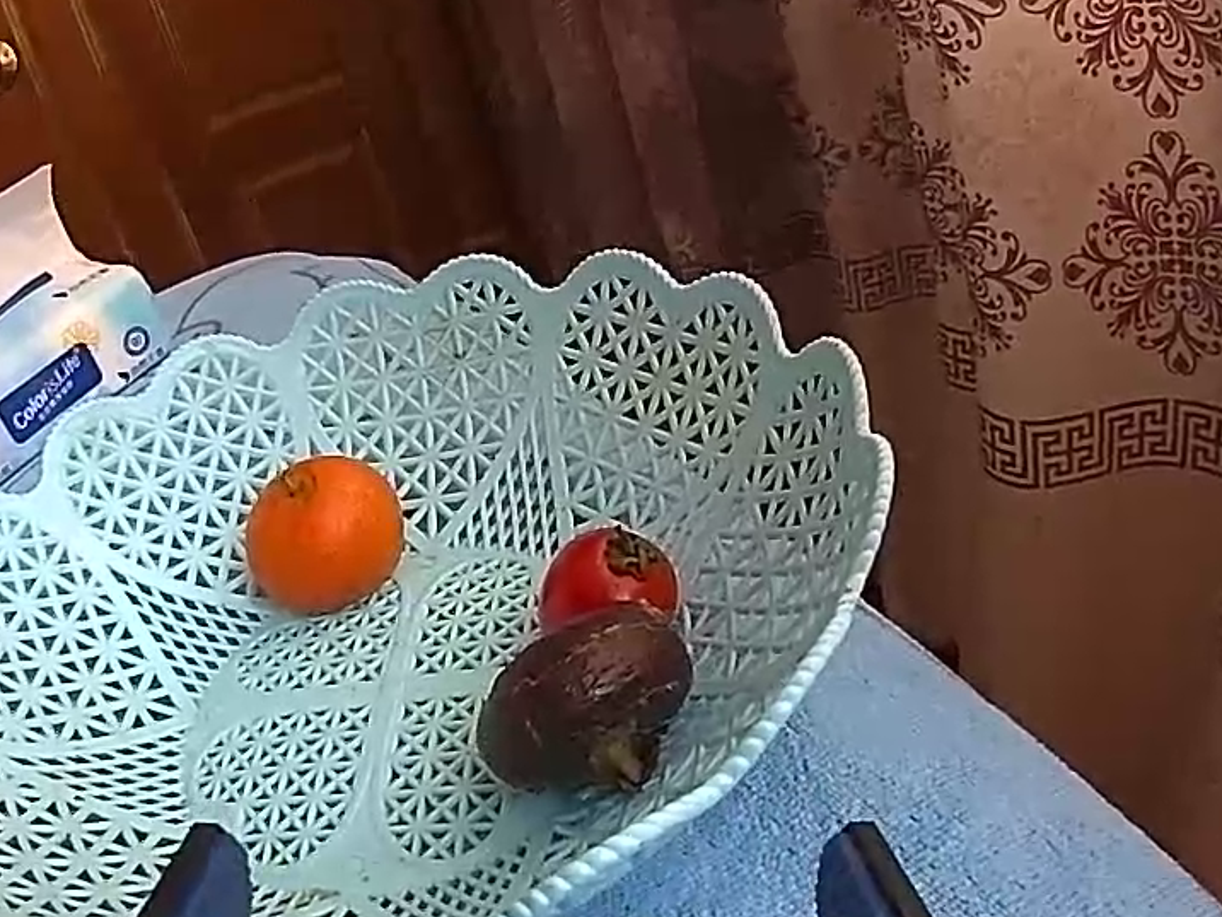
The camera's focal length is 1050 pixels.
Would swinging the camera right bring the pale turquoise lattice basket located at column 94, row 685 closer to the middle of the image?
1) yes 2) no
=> 2
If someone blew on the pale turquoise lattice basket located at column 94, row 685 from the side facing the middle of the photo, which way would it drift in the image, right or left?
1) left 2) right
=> 1
